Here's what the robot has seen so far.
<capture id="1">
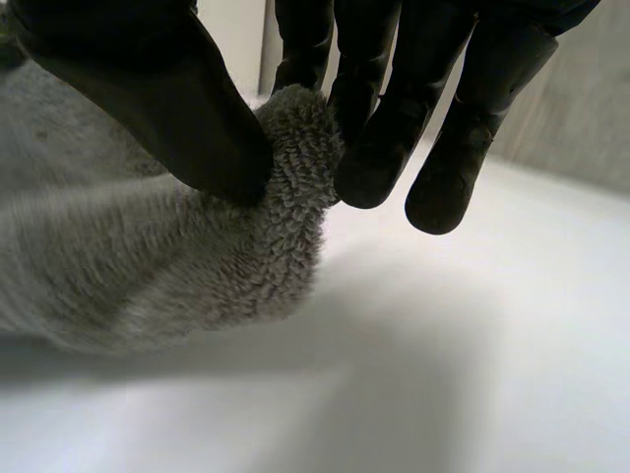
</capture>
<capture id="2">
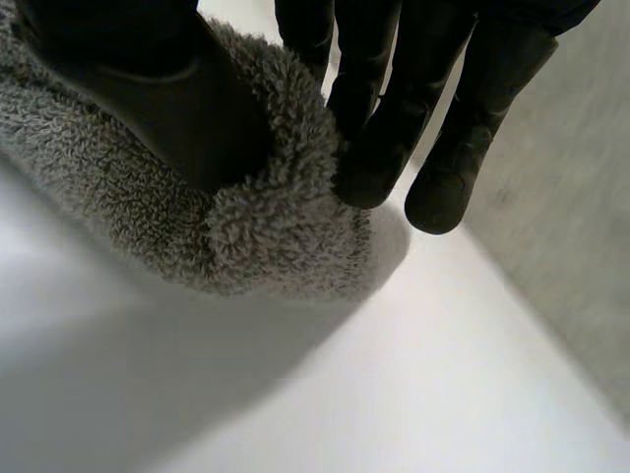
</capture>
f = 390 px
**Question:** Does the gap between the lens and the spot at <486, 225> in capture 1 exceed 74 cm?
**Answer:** No.

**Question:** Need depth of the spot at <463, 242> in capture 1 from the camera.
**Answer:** Approx. 32.7 cm.

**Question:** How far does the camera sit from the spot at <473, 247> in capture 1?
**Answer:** Approx. 32.3 cm.

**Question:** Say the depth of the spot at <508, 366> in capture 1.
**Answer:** Approx. 20.0 cm.

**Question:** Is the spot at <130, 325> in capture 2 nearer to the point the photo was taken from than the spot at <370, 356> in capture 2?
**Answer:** Yes.

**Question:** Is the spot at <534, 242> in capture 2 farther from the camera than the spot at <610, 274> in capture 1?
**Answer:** Yes.

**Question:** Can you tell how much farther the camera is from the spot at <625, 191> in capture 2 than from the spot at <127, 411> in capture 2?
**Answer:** Approx. 36.1 cm.

